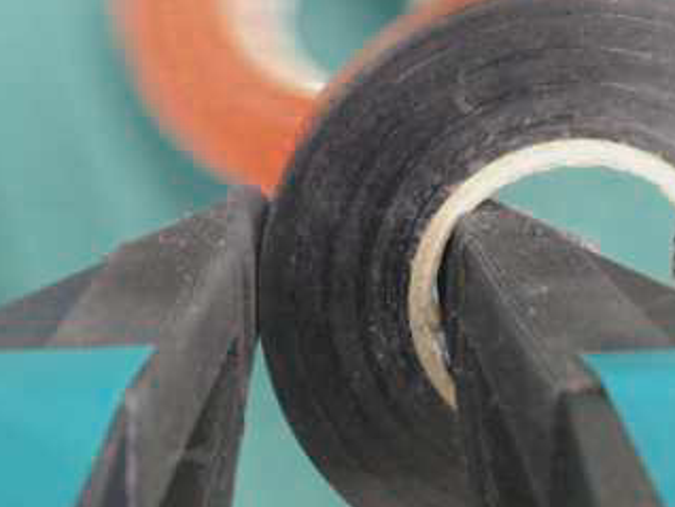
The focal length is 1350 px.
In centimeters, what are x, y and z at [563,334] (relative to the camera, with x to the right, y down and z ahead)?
(1.8, 0.6, 10.8)

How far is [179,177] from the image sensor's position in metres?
0.259

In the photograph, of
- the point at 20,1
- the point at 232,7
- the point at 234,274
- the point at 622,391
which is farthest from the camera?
the point at 20,1

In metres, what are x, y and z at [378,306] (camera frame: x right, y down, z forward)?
(0.004, 0.005, 0.142)

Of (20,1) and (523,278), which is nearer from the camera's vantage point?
(523,278)

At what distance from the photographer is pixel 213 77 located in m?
0.238

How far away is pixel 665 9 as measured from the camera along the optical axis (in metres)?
0.134

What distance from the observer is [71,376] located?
103 mm

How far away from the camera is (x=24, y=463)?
0.093m

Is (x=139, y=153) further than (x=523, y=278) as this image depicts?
Yes

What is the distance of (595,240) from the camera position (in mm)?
251

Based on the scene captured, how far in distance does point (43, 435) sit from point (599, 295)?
5.0cm

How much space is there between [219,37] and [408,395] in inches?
4.37

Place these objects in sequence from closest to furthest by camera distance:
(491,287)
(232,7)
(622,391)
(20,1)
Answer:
(622,391) < (491,287) < (232,7) < (20,1)

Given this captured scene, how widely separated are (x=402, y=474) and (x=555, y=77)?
0.044 meters

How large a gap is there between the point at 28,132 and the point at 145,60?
1.39 inches

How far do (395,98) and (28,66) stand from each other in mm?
140

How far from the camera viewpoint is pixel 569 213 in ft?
0.821

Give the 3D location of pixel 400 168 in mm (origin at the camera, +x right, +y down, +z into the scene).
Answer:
(6, -9, 138)

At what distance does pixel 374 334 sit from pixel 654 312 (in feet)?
0.113

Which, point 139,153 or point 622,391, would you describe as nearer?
point 622,391

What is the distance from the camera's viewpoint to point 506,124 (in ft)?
0.448

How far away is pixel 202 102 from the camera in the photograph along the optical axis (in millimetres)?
238
